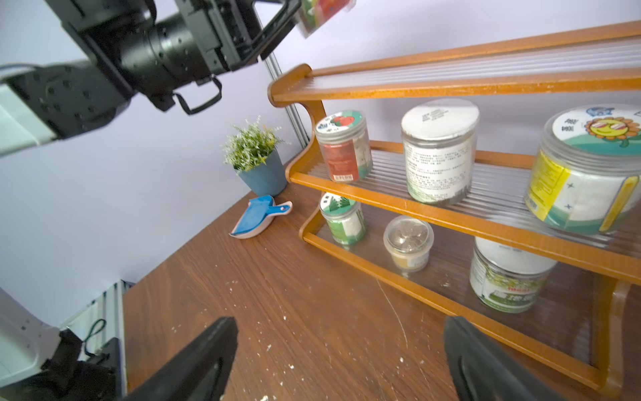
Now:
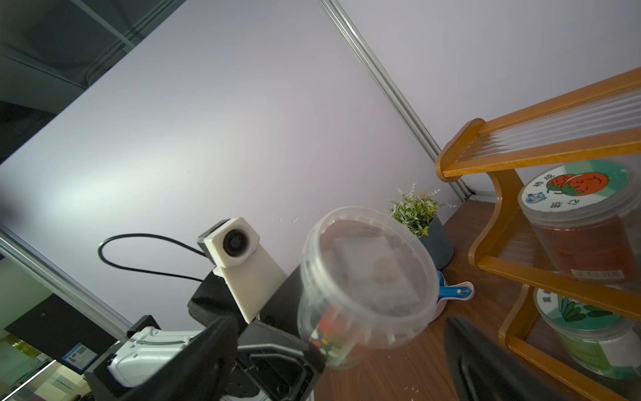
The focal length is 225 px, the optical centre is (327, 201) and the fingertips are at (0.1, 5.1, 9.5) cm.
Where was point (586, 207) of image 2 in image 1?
[339, 131]
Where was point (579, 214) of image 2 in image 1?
[336, 135]
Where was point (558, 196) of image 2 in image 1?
[332, 126]
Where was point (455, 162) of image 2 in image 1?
[284, 92]
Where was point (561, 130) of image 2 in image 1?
[351, 82]
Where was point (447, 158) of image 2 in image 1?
[277, 87]
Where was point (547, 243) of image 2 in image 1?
[325, 158]
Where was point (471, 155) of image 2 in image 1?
[295, 89]
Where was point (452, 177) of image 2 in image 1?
[278, 102]
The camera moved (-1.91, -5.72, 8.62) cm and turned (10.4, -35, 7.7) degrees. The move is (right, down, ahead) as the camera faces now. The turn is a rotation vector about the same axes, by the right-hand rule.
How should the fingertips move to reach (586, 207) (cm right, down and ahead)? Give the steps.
Match in image 1: (339, 131)
Lens distortion: small
With the camera's turn undone = (339, 131) rotated by (-10.4, 35, -7.7) degrees = (488, 152)
Disparity in x = 488 - 586 = -98 px
Pixels from centre = 488 - 327 = 161 px
Depth = (focal length * move right - pixels from centre * move ahead) / disparity = (225 * (-1.91) - 161 * 8.62) / (-98) = (-429.75 - 1387.82) / (-98) = -1817.57 / (-98) = 18.5 cm
Right of the camera = (x - centre x) * depth / focal length = (586 - 327) * 18.5 / 225 = 21.3 cm
Down from the camera = (y - centre y) * depth / focal length = (207 - 201) * 18.5 / 225 = 0.5 cm
Offset = (right, down, depth) - fingertips = (21.3, 0.5, 18.5) - (0.1, 5.1, 9.5) = (21.2, -4.6, 9.0) cm
Between the fingers? no
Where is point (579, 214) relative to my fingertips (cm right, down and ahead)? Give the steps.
Match in image 1: (336, 135)
Lens distortion: small
With the camera's turn undone = (336, 135) rotated by (-10.4, 35, -7.7) degrees = (485, 157)
Disparity in x = 485 - 579 = -94 px
Pixels from centre = 485 - 327 = 158 px
Depth = (focal length * move right - pixels from centre * move ahead) / disparity = (225 * (-1.91) - 158 * 8.62) / (-94) = (-429.75 - 1361.96) / (-94) = -1791.71 / (-94) = 19.1 cm
Right of the camera = (x - centre x) * depth / focal length = (579 - 327) * 19.1 / 225 = 21.4 cm
Down from the camera = (y - centre y) * depth / focal length = (214 - 201) * 19.1 / 225 = 1.1 cm
Offset = (right, down, depth) - fingertips = (21.4, 1.1, 19.1) - (0.1, 5.1, 9.5) = (21.3, -4.0, 9.6) cm
Between the fingers? no
